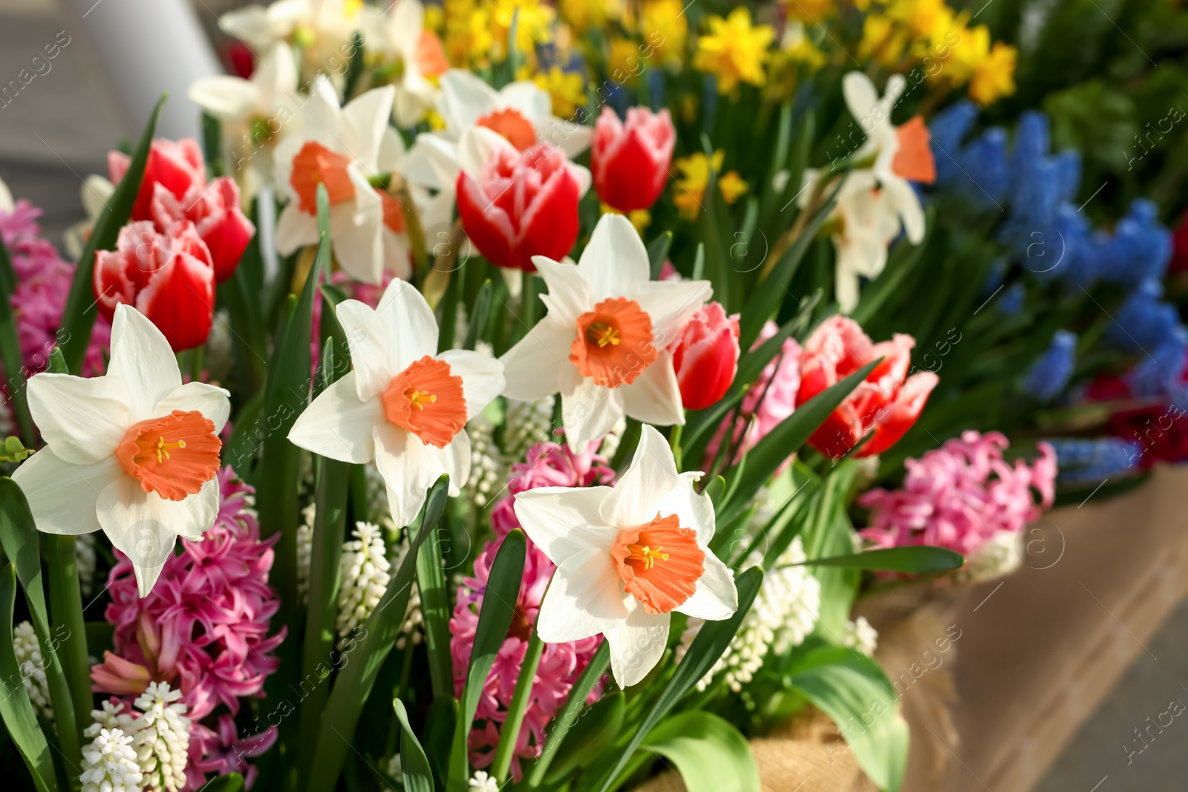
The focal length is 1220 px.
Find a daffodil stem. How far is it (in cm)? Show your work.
Pixel: (517, 708)
Edges: (497, 780), (538, 633)
Size in pixels = √((538 - 497)² + (780 - 633)²) = 153 px
Physical size ≈ 5.0 cm
Distance = focal length · physical size / size in pixels = 1220 · 5.0 / 153 = 39.9 cm
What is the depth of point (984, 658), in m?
0.624
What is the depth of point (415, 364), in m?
0.378
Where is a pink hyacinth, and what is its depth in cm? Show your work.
Pixel: (526, 609)
Edges: (512, 773), (550, 443)
Size in pixels = √((550 - 512)² + (773 - 443)²) = 332 px
Physical size ≈ 11.4 cm
Distance = focal length · physical size / size in pixels = 1220 · 11.4 / 332 = 41.9 cm
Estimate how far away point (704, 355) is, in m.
0.403
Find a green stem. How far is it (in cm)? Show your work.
Pixel: (70, 623)
Edges: (56, 536), (80, 738)
Size in pixels = √((80 - 56)² + (738 - 536)²) = 203 px
Physical size ≈ 6.4 cm
Distance = focal length · physical size / size in pixels = 1220 · 6.4 / 203 = 38.5 cm
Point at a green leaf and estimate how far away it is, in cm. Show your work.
Pixel: (102, 243)
Edges: (67, 364), (166, 93)
Size in pixels = √((166 - 67)² + (364 - 93)²) = 289 px
Physical size ≈ 11.1 cm
Distance = focal length · physical size / size in pixels = 1220 · 11.1 / 289 = 46.9 cm
